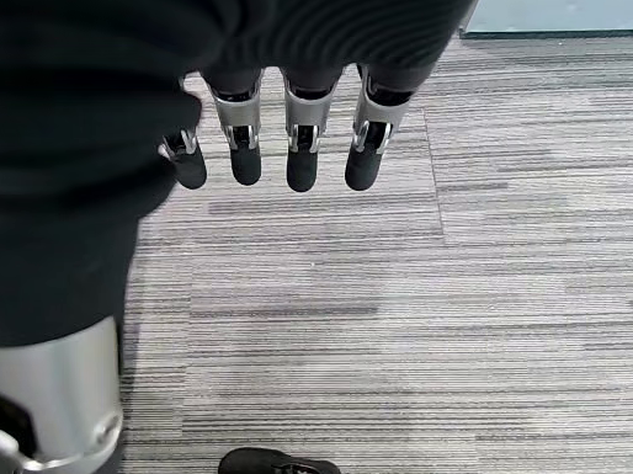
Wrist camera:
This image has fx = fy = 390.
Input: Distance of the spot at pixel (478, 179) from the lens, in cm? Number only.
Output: 73.4
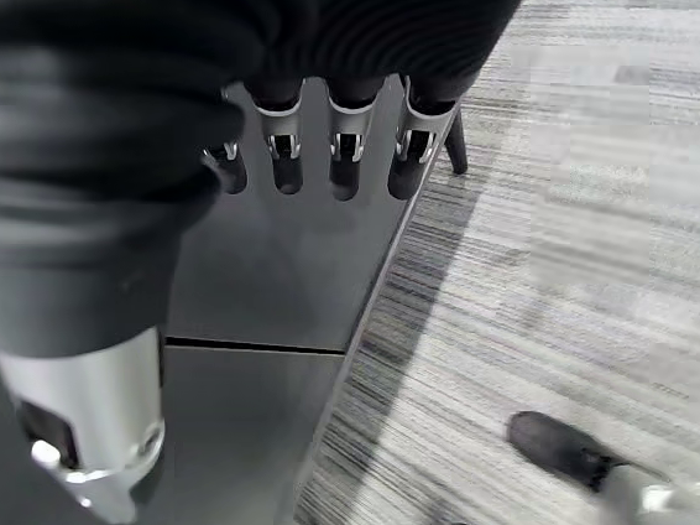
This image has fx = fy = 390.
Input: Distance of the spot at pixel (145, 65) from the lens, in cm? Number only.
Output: 4.7
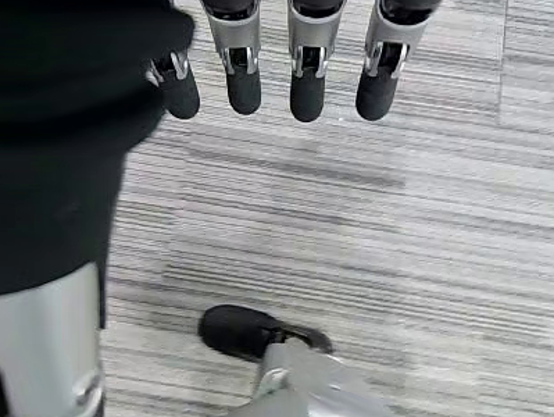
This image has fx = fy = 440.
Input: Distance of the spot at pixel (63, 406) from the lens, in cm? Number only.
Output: 7.7
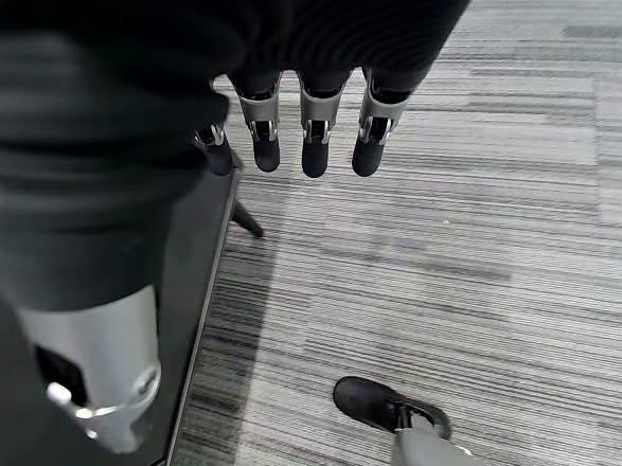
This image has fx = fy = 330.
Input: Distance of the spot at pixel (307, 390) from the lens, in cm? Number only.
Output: 56.3
